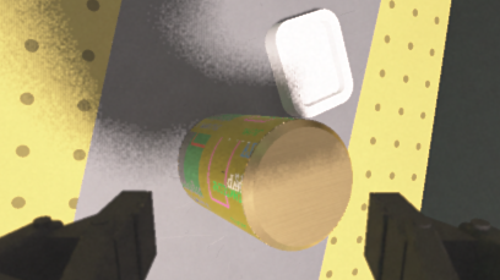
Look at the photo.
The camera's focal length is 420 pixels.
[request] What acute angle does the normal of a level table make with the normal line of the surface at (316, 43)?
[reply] 0°
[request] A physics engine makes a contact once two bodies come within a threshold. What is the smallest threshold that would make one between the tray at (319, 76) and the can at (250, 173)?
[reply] 3.2 centimetres
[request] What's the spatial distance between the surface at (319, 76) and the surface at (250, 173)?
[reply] 16.5 centimetres
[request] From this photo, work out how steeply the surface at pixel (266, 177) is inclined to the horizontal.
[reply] 0°
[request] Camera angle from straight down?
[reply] 29°
